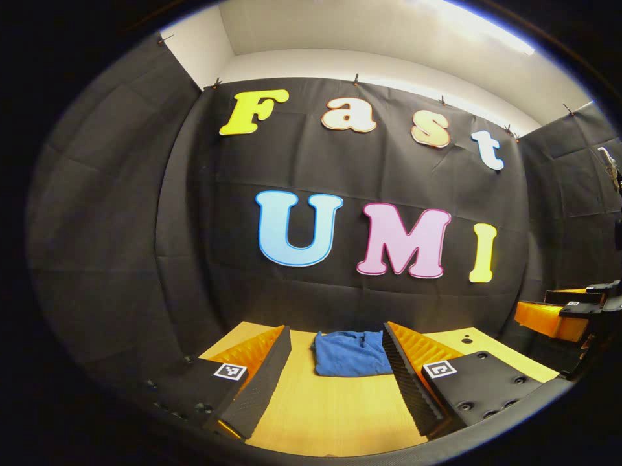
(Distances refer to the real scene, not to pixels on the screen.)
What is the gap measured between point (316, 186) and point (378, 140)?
35.6 centimetres

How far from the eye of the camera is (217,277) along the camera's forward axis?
0.844 meters

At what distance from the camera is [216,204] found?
0.838 metres

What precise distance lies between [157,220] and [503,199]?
1.643 meters

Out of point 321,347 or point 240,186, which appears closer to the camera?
point 321,347

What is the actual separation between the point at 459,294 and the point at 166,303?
1.309m

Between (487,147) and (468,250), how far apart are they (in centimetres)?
66.6

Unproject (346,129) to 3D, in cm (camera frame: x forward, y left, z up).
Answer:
(78.7, -14.0, 51.4)

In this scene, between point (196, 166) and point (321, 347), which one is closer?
point (321, 347)

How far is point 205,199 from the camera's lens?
837mm

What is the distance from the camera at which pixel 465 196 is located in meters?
0.741

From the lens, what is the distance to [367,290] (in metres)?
0.786

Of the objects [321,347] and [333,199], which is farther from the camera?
[333,199]

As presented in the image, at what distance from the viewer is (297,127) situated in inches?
31.62

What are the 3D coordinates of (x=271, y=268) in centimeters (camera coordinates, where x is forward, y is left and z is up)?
(82.0, 16.1, -16.4)

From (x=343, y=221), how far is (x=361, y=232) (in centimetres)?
8.4

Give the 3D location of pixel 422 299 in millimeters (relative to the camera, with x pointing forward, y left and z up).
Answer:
(759, -474, -331)

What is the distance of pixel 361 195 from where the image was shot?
0.786m

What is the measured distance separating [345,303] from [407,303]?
0.899 feet

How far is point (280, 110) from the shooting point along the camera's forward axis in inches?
31.79

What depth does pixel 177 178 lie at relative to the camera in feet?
2.520
